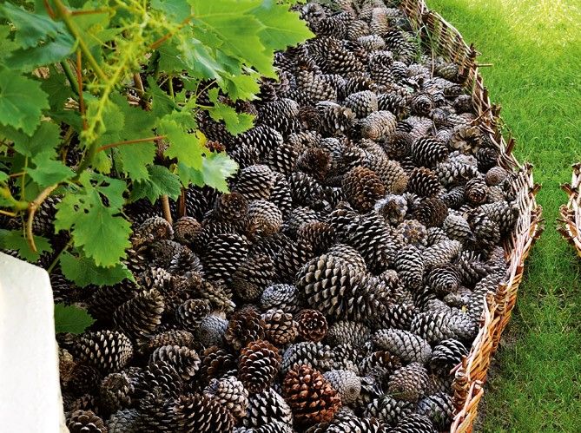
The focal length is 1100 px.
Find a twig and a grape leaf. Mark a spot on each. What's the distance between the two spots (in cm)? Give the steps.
Twig: at (81, 88), depth: about 120.1 cm
Grape leaf: at (91, 272), depth: about 144.9 cm
Gap across the image: about 21.6 cm
Depth gap = 144.9 - 120.1 = 24.8 cm
Total distance = sqrt(gap across the image^2 + depth gap^2) = sqrt(21.6^2 + 24.8^2) = 32.9 cm
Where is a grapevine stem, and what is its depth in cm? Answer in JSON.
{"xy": [130, 142], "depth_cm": 130.4}
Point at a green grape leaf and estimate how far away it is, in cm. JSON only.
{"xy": [95, 219], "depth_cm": 128.2}
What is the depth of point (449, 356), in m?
1.59
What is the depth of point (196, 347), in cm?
156.3
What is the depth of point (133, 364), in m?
1.54
